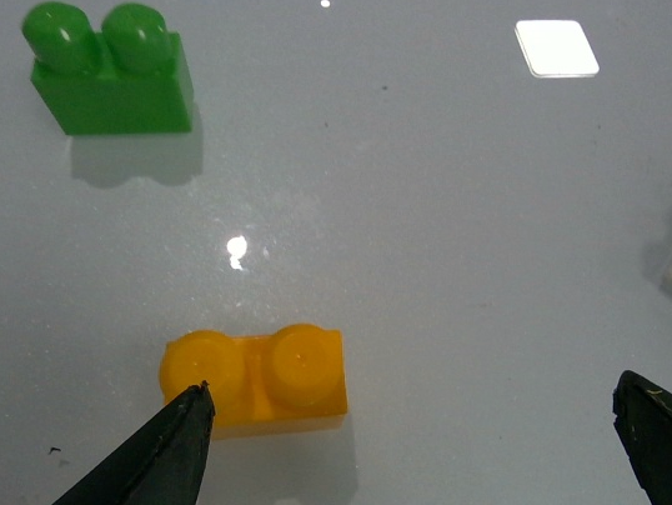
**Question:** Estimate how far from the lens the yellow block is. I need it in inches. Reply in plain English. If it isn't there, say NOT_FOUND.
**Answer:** Close to 6.6 inches.

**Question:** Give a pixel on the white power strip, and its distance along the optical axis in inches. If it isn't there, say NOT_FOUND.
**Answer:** NOT_FOUND

